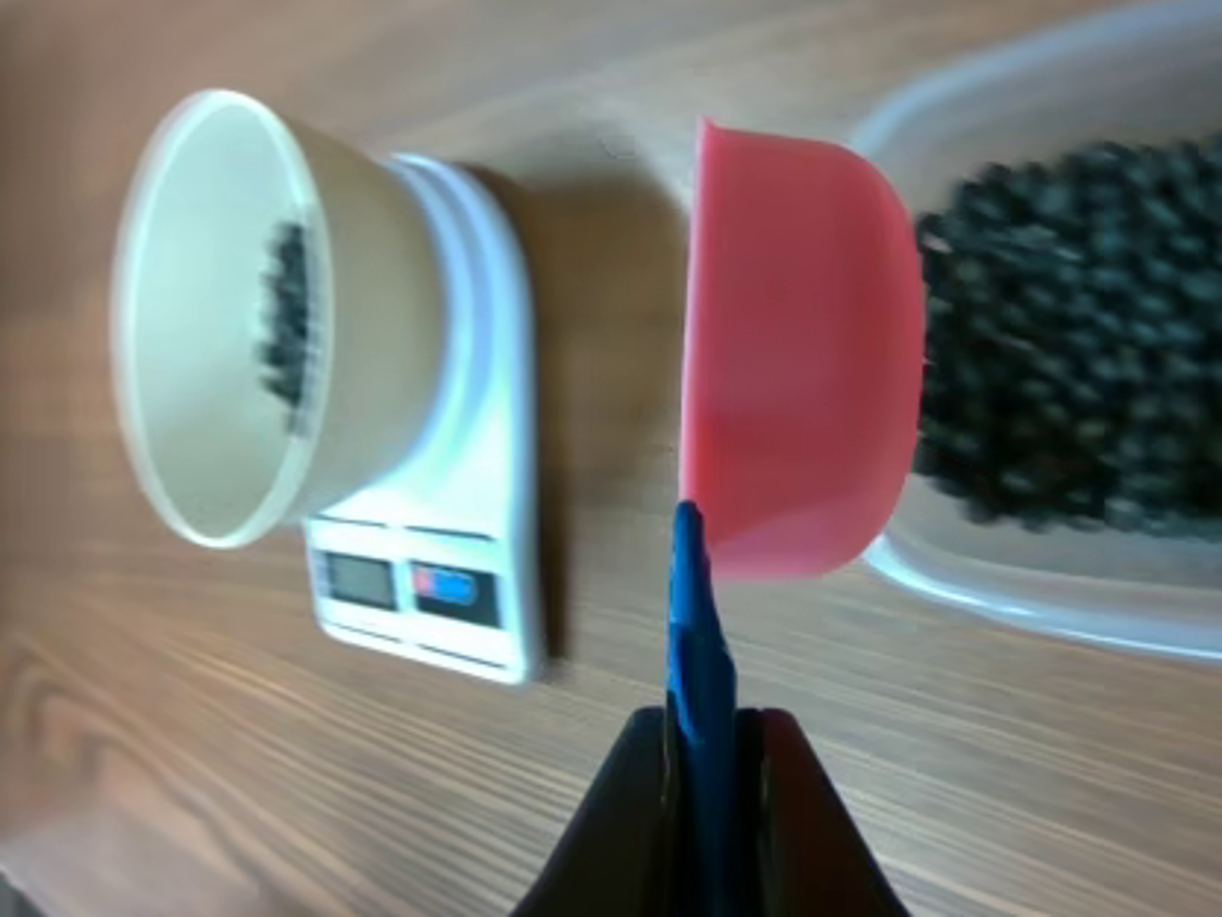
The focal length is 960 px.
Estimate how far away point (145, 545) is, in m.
0.650
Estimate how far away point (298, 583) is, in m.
0.519
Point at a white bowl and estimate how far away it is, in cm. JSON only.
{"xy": [242, 468], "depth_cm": 40.4}
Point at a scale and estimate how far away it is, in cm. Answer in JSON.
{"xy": [418, 545], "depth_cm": 41.0}
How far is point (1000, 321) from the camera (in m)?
0.230
